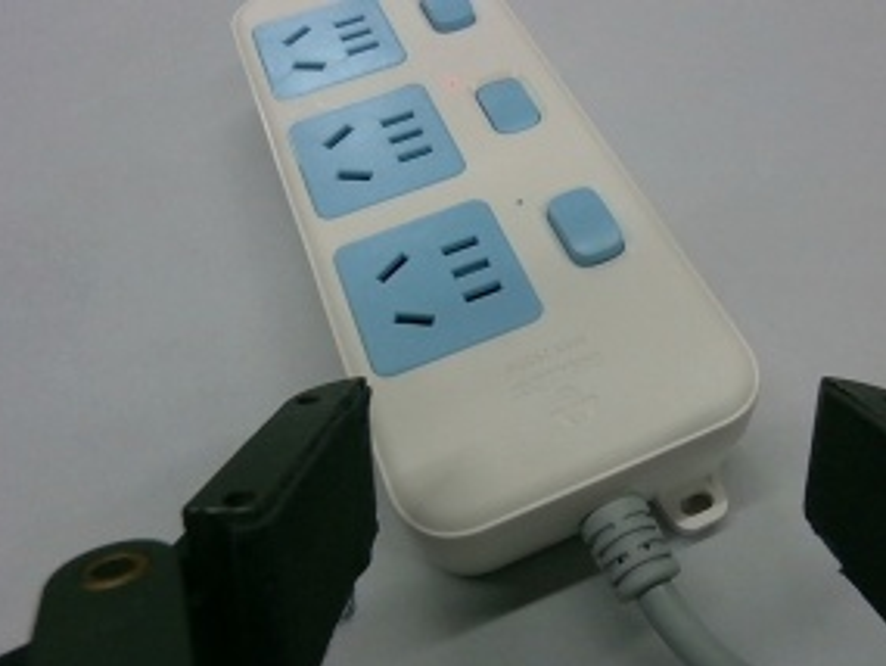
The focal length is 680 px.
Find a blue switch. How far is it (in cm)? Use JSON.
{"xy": [586, 225], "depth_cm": 13.8}
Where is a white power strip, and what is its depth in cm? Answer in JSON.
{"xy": [545, 347], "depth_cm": 12.7}
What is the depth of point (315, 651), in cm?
7.5
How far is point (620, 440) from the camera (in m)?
0.118
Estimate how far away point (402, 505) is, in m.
0.114
